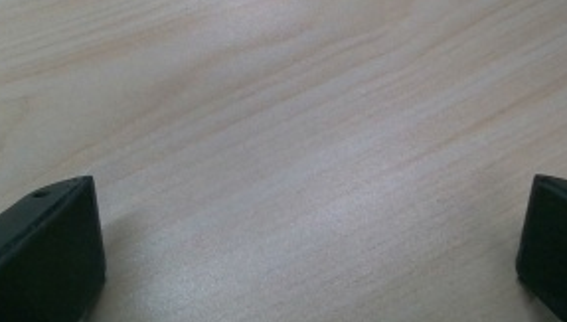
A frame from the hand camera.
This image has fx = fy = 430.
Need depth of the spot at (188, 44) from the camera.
About 0.13 meters
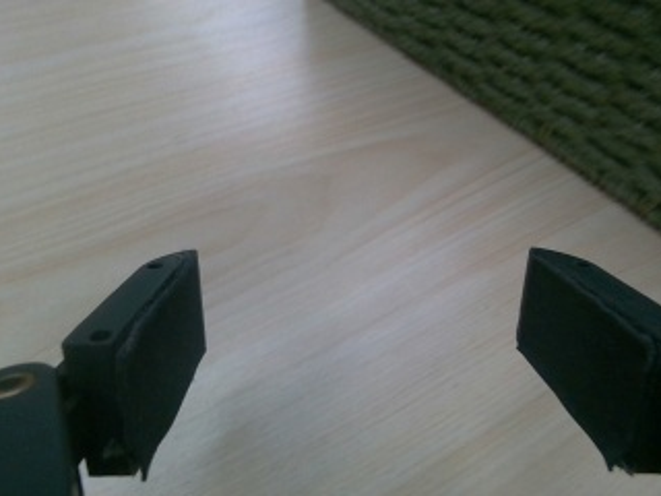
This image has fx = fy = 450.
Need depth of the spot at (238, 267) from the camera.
About 0.16 meters
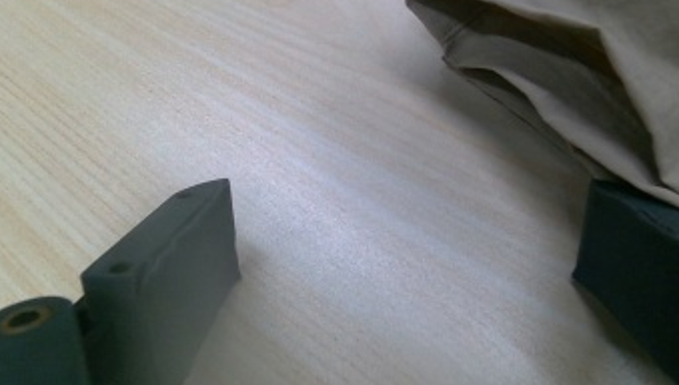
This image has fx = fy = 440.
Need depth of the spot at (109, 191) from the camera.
About 0.12 meters
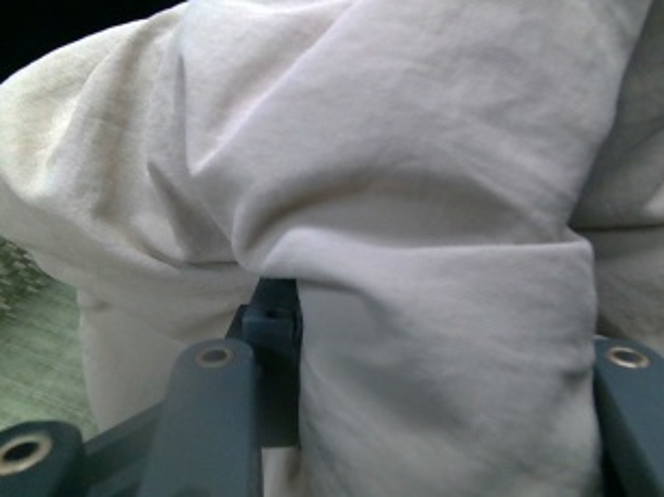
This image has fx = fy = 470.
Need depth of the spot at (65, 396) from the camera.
About 0.34 meters
